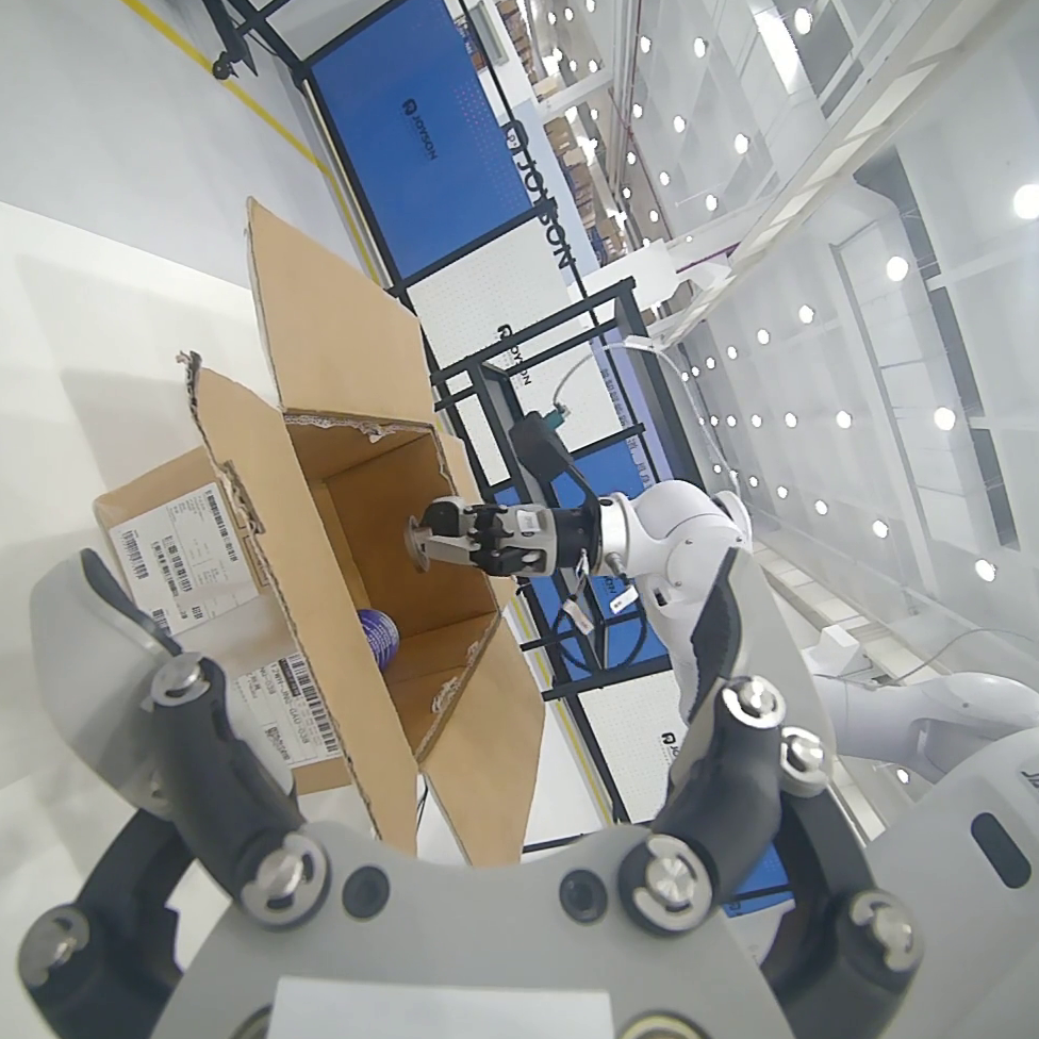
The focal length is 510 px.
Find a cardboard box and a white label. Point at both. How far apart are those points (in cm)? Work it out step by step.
Cardboard box: at (451, 690), depth ≈ 40.8 cm
White label: at (182, 558), depth ≈ 31.7 cm
Difference in the image plane ≈ 19.8 cm
Depth difference = 40.8 − 31.7 = 9.1 cm
Total distance = √(difference in the image plane² + depth difference²) = √(19.8² + 9.1²) = 21.8 cm
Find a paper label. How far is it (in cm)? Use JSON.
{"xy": [281, 694], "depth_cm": 30.9}
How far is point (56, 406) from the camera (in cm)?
33.5
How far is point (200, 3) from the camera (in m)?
2.158
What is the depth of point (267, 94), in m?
2.564
